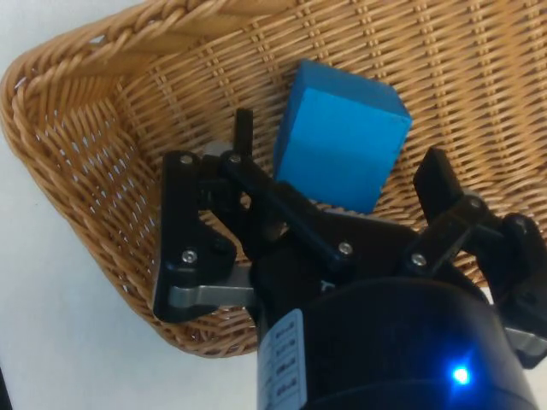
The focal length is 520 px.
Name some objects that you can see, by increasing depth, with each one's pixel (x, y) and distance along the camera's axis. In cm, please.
blue cube: [341, 135], 22.5 cm
brown wicker basket: [92, 113], 26.6 cm

